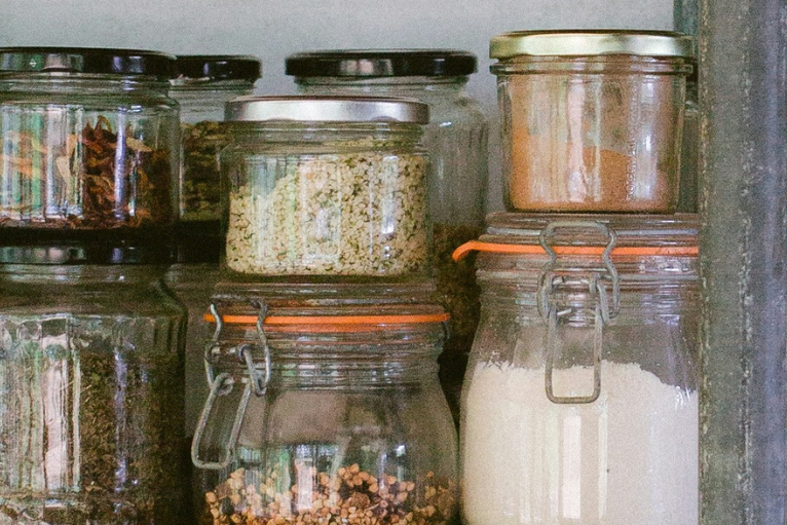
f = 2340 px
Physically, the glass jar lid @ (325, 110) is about 7.9 centimetres in length.
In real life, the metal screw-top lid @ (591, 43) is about 8.2 centimetres long.
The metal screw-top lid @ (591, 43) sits 93.5 centimetres from the camera.
